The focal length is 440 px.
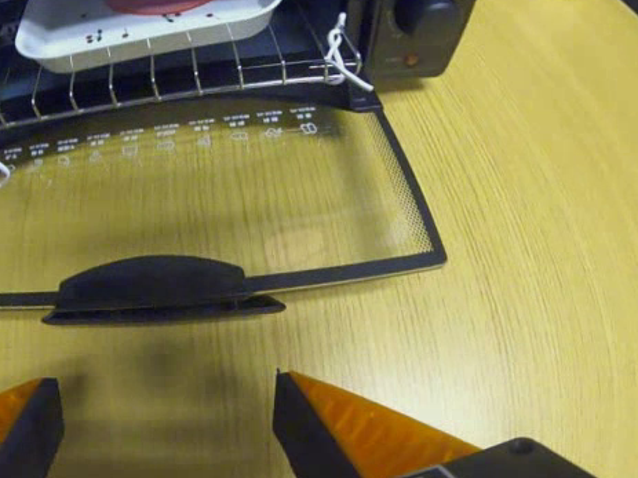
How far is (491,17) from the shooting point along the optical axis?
1.177 feet

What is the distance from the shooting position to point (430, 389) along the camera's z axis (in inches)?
8.58

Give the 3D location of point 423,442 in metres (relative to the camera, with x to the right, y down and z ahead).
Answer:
(0.034, 0.063, 0.108)

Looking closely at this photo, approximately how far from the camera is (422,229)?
25.6 cm

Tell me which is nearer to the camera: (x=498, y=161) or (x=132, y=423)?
(x=132, y=423)

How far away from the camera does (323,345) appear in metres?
0.227

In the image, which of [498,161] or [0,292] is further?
[498,161]

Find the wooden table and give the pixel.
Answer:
[582,216]

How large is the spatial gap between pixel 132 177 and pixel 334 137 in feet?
0.442

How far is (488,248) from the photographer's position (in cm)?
25.5

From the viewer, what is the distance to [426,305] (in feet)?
0.783

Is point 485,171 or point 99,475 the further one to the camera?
point 485,171

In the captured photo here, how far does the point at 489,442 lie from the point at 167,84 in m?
0.304

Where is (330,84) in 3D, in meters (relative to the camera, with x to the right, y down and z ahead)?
(0.012, -0.113, 0.275)

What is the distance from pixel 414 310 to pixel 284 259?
8.0cm

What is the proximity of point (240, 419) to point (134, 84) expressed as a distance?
9.06 inches

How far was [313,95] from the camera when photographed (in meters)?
0.283

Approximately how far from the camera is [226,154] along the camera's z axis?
0.900 ft
